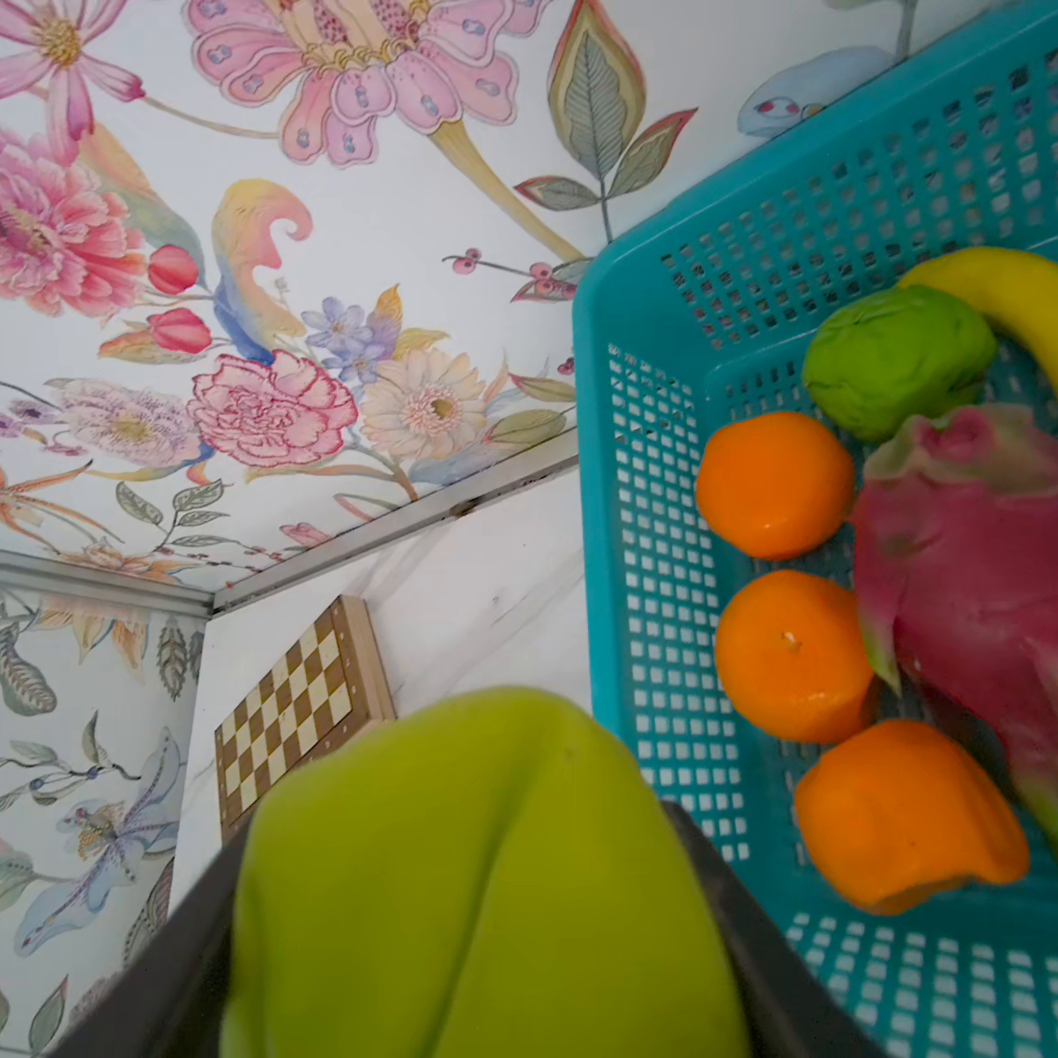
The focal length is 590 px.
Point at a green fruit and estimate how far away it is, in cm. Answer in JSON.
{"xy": [902, 354], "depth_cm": 26.1}
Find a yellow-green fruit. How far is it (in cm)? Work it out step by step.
Location: (473, 905)
Endpoints: (242, 873), (693, 873)
Size in pixels = 693 - 242 = 451 px
Actual size ~ 5.5 cm
Distance = focal length * actual size / size in pixels = 590 * 5.5 / 451 = 7.2 cm
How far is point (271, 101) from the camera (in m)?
0.267
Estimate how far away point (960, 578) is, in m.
0.208
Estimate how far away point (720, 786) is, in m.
0.302
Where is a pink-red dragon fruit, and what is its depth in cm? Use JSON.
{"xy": [996, 560], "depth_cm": 20.3}
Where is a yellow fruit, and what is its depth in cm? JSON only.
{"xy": [1038, 302], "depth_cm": 25.6}
